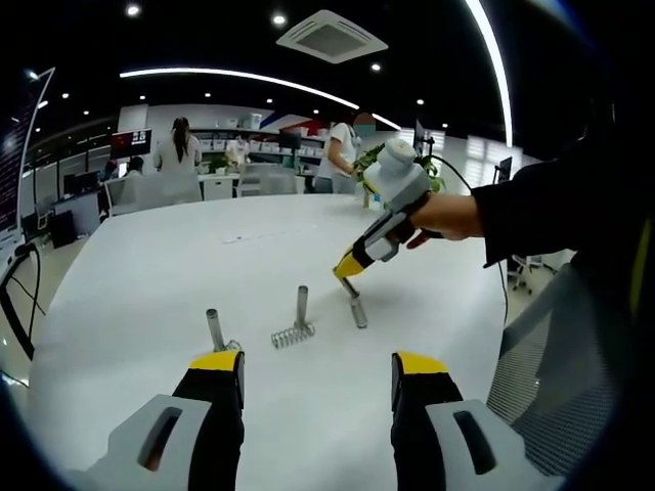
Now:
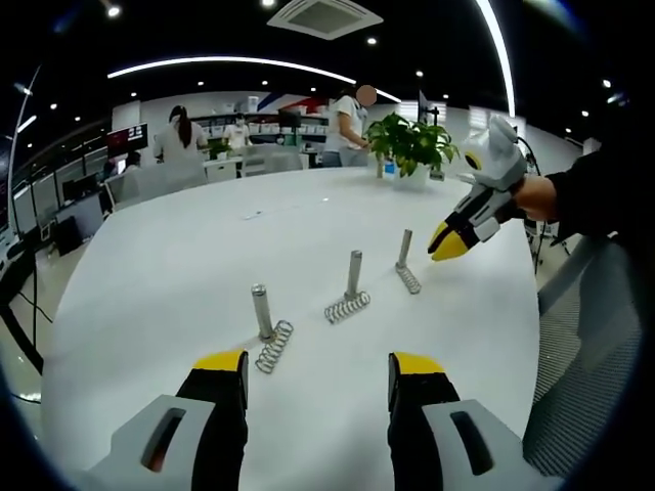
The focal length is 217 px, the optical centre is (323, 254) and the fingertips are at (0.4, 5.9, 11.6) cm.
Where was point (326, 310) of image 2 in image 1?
[273, 336]
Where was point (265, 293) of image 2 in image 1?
[217, 316]
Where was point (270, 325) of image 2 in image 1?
[222, 343]
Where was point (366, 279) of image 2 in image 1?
[316, 312]
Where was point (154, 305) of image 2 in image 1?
[137, 312]
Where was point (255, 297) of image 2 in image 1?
[208, 318]
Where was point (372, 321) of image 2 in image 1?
[317, 350]
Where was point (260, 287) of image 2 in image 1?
[212, 311]
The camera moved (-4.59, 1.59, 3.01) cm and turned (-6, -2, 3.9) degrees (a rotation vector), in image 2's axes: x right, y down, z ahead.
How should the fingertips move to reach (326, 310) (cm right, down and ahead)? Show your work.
In image 1: (273, 336)
Lens distortion: too large to triangulate
Depth ≈ 21.5 cm
Right of the camera ≈ 0.4 cm
Down from the camera ≈ 5.7 cm
From the fingertips = (right, down, depth) − fingertips = (0.4, 5.7, 21.5) − (0.4, 5.9, 11.6) = (0.0, -0.2, 9.9) cm
Between the fingers? no
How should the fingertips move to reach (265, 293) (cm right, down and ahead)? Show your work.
In image 1: (217, 316)
Lens distortion: too large to triangulate
Depth ≈ 16.2 cm
Right of the camera = (x − centre x) × depth / focal length = (265 − 323) × 16.2 / 217 = -4.3 cm
Down from the camera = (y − centre y) × depth / focal length = (293 − 254) × 16.2 / 217 = 2.9 cm
From the fingertips = (right, down, depth) − fingertips = (-4.3, 2.9, 16.2) − (0.4, 5.9, 11.6) = (-4.7, -3.0, 4.6) cm
Between the fingers? no
